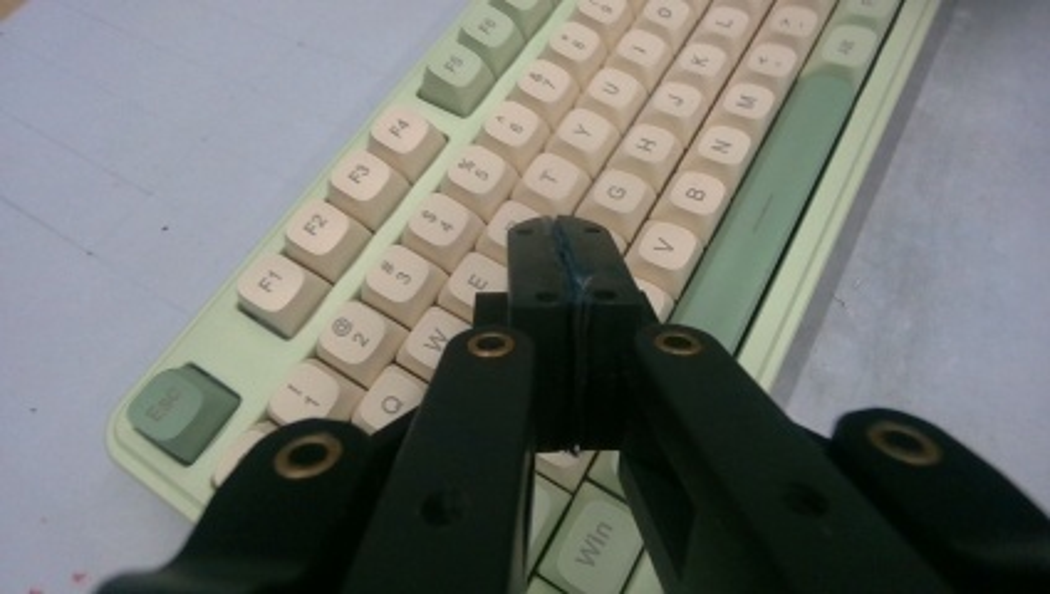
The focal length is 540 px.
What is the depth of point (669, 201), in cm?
14.7
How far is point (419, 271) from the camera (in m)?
0.140
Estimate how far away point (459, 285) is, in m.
0.140
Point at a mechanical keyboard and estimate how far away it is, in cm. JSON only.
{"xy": [372, 290], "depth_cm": 13.8}
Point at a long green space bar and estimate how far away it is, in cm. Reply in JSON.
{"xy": [776, 186], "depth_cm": 14.7}
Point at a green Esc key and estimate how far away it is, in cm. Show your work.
Location: (184, 412)
Edge pixels: (149, 385), (214, 434)
Apparent size = sqrt((214 - 149)**2 + (434 - 385)**2) = 81 px
Real size ~ 1.9 cm
Distance from the camera = focal length * real size / apparent size = 540 * 1.9 / 81 = 12.7 cm
